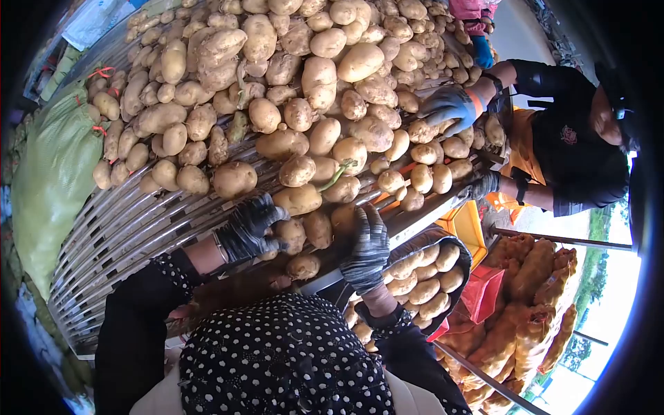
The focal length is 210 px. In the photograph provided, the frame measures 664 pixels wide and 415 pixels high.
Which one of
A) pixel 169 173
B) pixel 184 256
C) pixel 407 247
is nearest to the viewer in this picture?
pixel 184 256

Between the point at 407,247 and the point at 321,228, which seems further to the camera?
the point at 407,247

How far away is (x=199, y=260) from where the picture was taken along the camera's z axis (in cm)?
28.2

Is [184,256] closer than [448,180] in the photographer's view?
Yes

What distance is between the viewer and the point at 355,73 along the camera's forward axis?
0.32m

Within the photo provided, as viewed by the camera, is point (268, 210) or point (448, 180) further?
point (448, 180)

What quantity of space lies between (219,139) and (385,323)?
45.6cm

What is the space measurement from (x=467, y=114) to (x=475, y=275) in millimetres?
900

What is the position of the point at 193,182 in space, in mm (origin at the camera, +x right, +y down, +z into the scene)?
(-232, -42, 329)

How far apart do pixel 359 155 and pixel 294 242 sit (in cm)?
19.3

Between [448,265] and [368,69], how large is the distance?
0.56m

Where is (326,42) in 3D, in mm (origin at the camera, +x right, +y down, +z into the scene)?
(6, -263, 266)

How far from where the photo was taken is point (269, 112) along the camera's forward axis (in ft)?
1.03

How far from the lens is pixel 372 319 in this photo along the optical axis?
1.165 ft

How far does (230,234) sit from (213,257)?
0.05 meters

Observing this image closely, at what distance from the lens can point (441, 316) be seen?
1.870 feet

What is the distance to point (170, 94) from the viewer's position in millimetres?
273

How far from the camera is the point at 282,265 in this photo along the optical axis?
0.39m

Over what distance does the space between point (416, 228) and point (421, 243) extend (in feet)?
0.39

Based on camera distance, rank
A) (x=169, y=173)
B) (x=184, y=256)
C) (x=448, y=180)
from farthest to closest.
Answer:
(x=448, y=180)
(x=169, y=173)
(x=184, y=256)

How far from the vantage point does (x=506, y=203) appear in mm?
594

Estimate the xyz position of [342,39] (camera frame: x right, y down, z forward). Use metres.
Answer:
(0.032, -0.271, 0.268)

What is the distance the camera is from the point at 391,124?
40.7 cm
